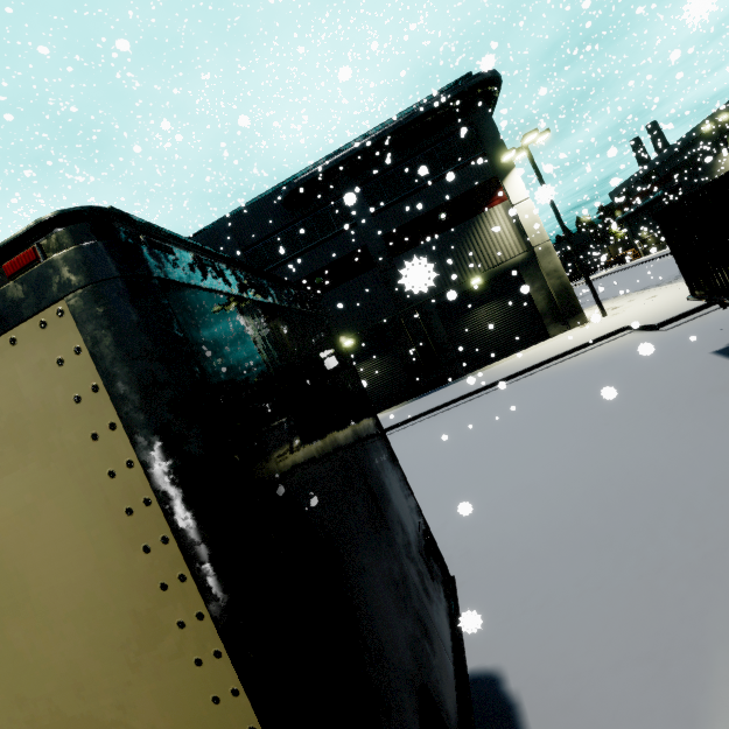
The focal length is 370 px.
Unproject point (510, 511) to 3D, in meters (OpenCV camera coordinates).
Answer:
(2.45, 2.46, 6.30)

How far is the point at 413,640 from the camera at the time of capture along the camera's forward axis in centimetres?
193

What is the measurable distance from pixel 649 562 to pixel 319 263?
20898 millimetres

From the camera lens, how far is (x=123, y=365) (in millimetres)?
1058

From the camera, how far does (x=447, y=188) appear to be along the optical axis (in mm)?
20950

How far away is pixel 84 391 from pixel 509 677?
4391 millimetres

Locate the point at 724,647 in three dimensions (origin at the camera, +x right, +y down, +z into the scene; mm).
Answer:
(2887, 2267, 3022)

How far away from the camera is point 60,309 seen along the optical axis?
107 centimetres

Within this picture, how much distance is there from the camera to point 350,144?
21442 millimetres

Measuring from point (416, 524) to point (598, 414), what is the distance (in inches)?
287

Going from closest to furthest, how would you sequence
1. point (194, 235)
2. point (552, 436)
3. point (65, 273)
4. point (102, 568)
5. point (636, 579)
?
point (65, 273) < point (102, 568) < point (636, 579) < point (552, 436) < point (194, 235)

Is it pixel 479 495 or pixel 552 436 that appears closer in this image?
pixel 479 495

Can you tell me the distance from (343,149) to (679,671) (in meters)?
24.2

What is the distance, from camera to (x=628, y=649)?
3.33m

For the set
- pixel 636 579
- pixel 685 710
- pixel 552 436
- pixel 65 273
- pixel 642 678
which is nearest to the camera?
pixel 65 273

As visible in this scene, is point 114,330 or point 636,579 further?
point 636,579

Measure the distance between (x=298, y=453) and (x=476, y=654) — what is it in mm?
3836

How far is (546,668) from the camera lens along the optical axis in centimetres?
348

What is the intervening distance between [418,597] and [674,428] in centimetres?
658

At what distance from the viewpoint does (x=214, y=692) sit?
108cm

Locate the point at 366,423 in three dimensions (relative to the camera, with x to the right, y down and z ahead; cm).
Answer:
(2, 48, 301)

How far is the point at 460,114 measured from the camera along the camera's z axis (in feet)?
67.4

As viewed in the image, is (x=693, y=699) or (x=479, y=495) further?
(x=479, y=495)
